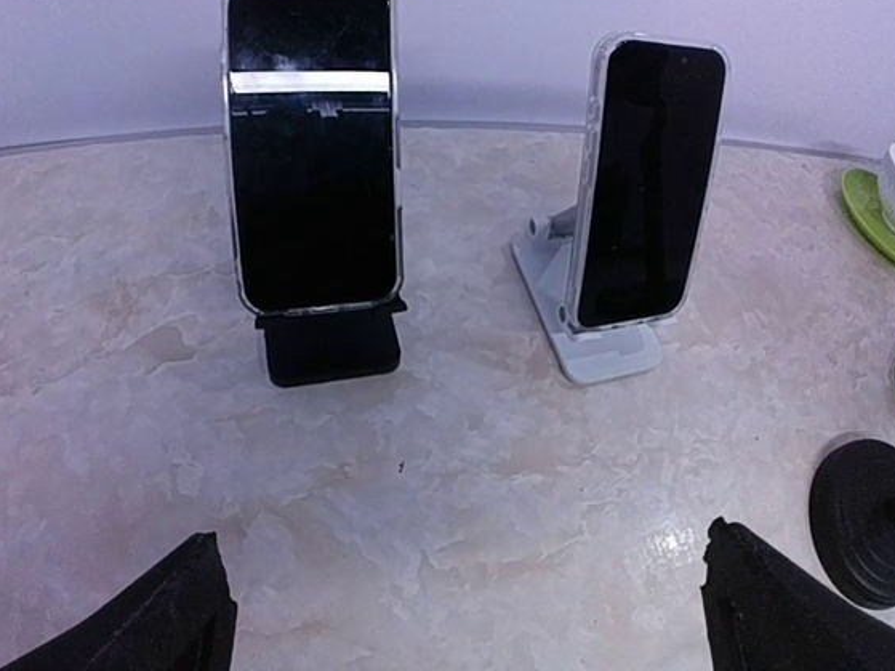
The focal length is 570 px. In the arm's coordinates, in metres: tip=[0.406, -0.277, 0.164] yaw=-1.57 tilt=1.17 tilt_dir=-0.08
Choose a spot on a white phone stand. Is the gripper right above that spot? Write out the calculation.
White phone stand: at (598, 354)
Where the gripper would land: (401, 638)
Gap right in the image: about 0.104 m
Gap up in the image: about 0.150 m
Image right, in the arm's axes = (cos(yaw), sin(yaw)) = (cos(-1.57), sin(-1.57)) = (0.001, -1.000)
Image up, in the arm's axes = (-sin(yaw), cos(yaw)) = (1.000, 0.001)
Move = gap right * image right + gap up * image up = 0.104 * (0.001, -1.000) + 0.150 * (1.000, 0.001) = (0.150, -0.104) m
New position = tip + move = (0.406, -0.277) + (0.150, -0.104) = (0.556, -0.381) m
Distance to move = sqrt(0.150^2 + (-0.104)^2) = 0.183 m
Lined up (within 0.02 m)? 0.183 >= 0.02, so no
